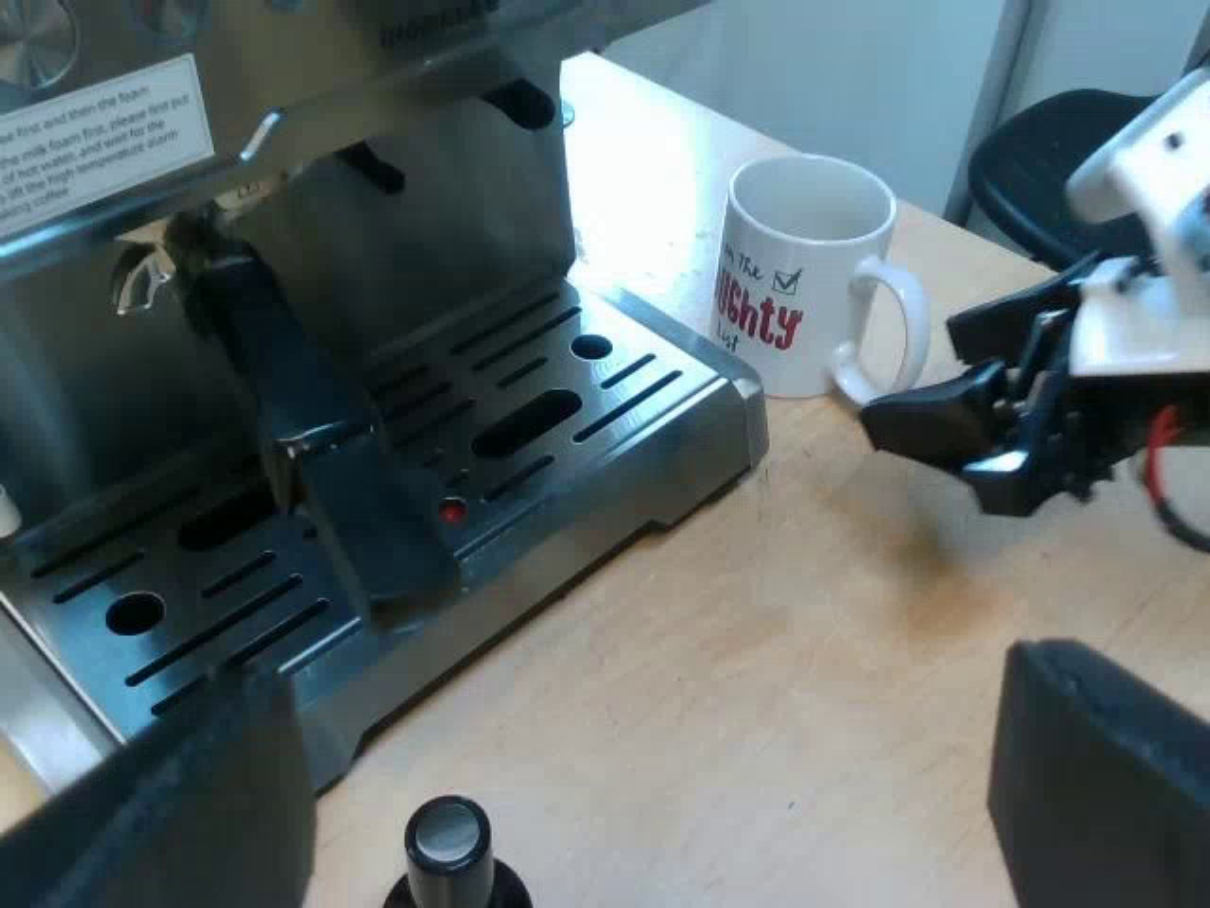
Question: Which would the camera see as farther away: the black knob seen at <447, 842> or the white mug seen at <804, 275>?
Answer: The white mug.

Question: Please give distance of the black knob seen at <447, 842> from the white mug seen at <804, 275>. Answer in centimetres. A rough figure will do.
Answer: 31 centimetres.

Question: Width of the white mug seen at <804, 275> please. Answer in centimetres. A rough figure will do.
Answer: 10 centimetres.

